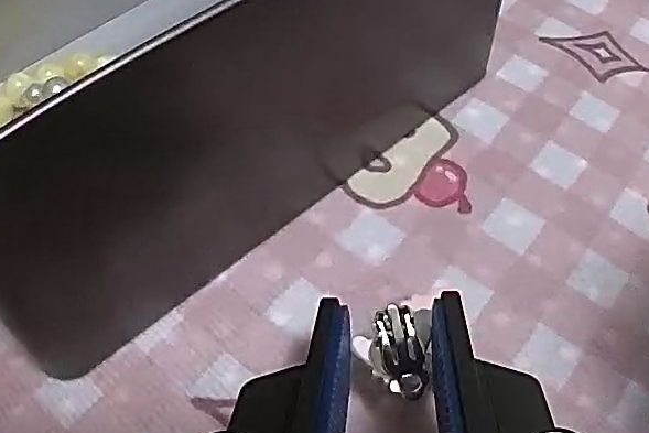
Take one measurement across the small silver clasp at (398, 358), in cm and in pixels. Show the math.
Real size ≈ 1.8 cm
Edge pixels: (398, 304), (398, 394)
Size in pixels = 394 − 304 = 90 px
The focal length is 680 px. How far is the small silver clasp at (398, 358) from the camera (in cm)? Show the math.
Depth = focal length × real size ÷ size in pixels = 680 × 1.8 ÷ 90 = 13.6 cm
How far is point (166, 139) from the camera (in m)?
0.109
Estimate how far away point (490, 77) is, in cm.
19.4
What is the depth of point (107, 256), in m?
0.114
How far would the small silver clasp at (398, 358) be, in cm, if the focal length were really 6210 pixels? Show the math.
Depth = focal length × real size ÷ size in pixels = 6210 × 1.8 ÷ 90 = 124.2 cm
